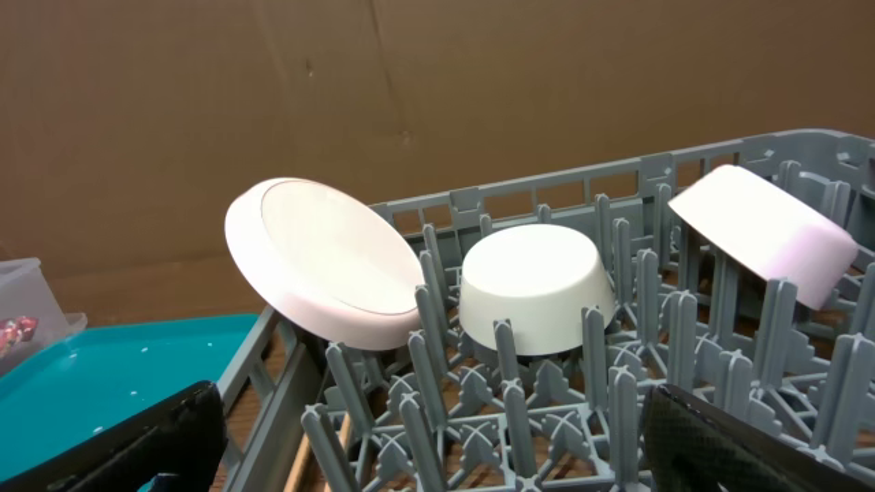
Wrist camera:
- the white bowl at (x=533, y=271) forward offset from the gripper tips along the tool axis: 202 mm
- the white bowl at (x=533, y=271) left-right offset from the jaws: right by 68 mm
